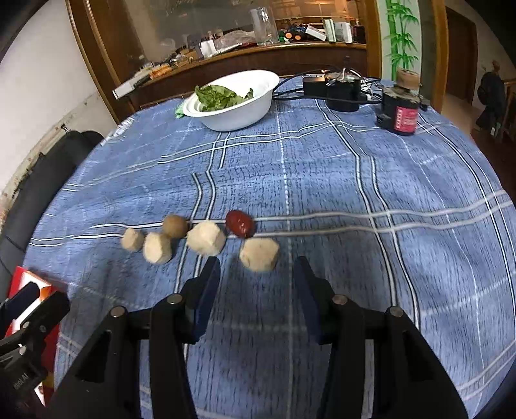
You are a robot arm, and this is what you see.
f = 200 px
the red date measured width = 1.0 inches
depth at the red date = 5.8 inches
camera depth of the dark red-labelled jar = 6.6 inches
